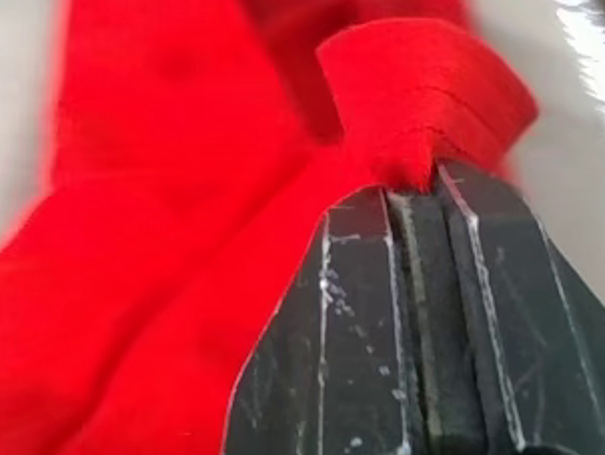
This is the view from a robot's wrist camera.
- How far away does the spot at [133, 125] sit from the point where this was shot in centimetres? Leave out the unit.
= 23.8
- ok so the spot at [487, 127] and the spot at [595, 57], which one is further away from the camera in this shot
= spot at [595, 57]
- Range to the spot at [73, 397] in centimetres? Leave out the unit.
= 18.0
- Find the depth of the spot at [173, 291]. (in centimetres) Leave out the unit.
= 19.7
